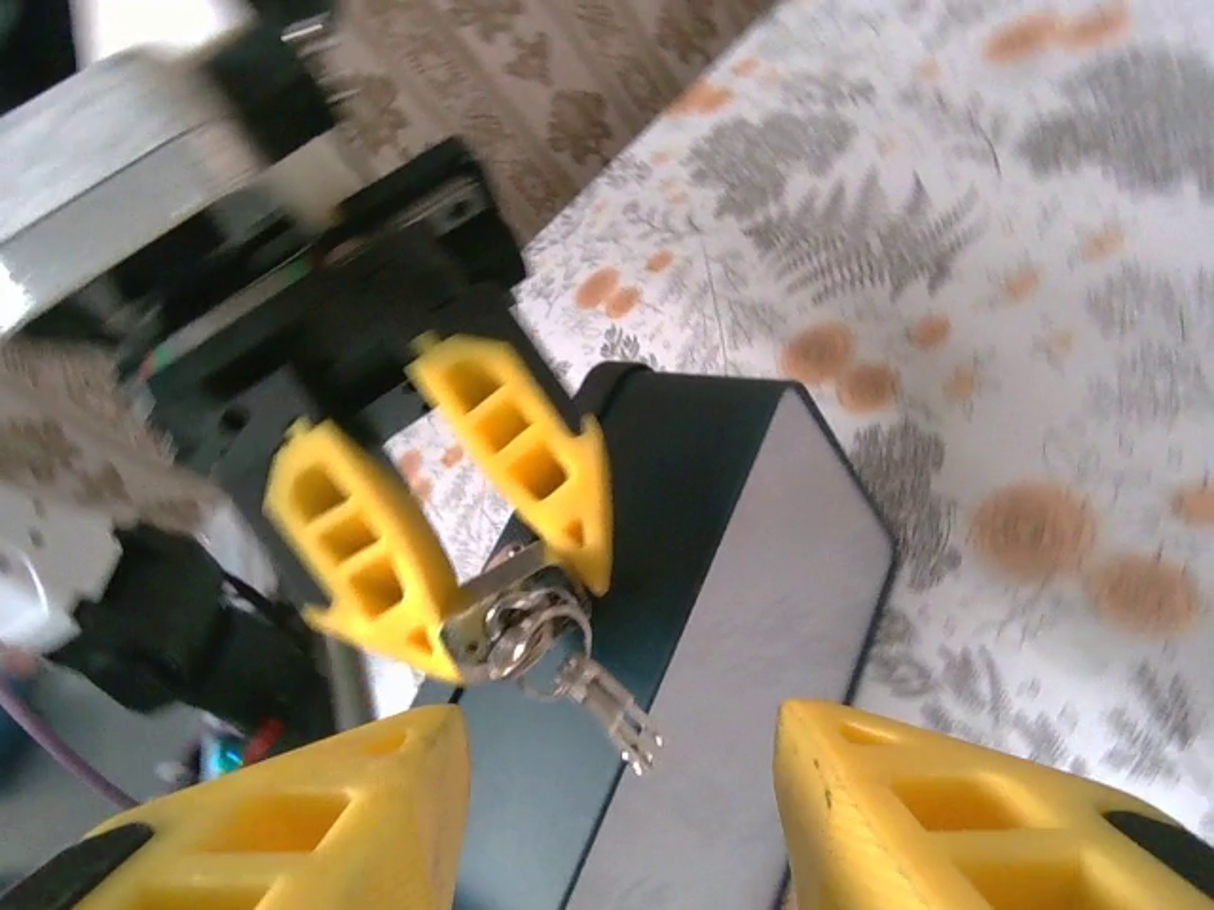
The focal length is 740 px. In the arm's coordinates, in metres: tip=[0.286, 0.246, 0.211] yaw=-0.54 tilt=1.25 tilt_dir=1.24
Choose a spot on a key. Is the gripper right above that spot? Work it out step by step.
Key: at (583, 681)
Going straight down, the gripper lands: below the image
Gap right in the image ~ -0.031 m
Gap up in the image ~ 0.030 m
Image right, in the arm's axes = (cos(yaw), sin(yaw)) = (cos(-0.54), sin(-0.54)) = (0.858, -0.514)
Image up, in the arm's axes = (-sin(yaw), cos(yaw)) = (0.514, 0.858)
Move = gap right * image right + gap up * image up = -0.031 * (0.858, -0.514) + 0.030 * (0.514, 0.858) = (-0.011, 0.042) m
Target = tip + move = (0.286, 0.246) + (-0.011, 0.042) = (0.275, 0.288) m
Distance to move = sqrt((-0.011)**2 + 0.042**2) = 0.043 m
Lined up (within 0.02 m)? 0.043 >= 0.02, so no
